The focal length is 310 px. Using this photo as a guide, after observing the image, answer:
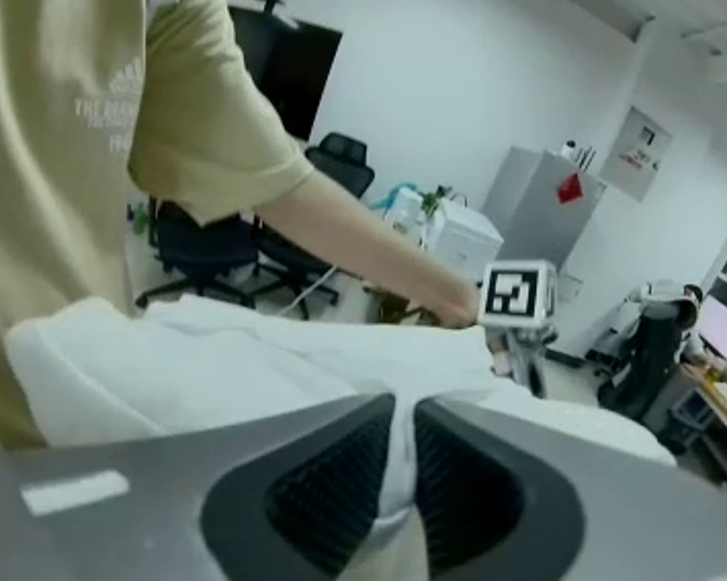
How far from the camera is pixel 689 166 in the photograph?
1.356 metres

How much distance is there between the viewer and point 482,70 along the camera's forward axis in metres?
1.534

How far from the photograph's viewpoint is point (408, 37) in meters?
1.533

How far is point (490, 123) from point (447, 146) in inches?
12.81

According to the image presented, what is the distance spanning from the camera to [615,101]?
1.393 meters

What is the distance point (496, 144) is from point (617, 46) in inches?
47.18

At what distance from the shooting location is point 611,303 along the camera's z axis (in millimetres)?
1907

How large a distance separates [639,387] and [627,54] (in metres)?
2.196

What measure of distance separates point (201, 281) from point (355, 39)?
5.735ft

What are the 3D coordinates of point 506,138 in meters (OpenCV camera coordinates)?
(0.920, -0.993, 1.686)

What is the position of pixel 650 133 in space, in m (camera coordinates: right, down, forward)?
(1.945, -1.042, 1.357)

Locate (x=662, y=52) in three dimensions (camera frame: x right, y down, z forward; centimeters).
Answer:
(199.7, -160.0, 107.9)

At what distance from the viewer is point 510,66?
4.858ft

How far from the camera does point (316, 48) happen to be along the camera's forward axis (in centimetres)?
143.8

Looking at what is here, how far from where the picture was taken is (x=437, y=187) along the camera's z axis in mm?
1916

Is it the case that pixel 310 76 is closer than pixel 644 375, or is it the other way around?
pixel 644 375

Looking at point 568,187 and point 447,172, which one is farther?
point 447,172

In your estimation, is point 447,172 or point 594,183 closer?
point 594,183

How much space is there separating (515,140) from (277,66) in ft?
5.162

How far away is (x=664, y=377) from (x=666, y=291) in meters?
0.418

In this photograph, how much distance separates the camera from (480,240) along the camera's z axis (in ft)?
4.103
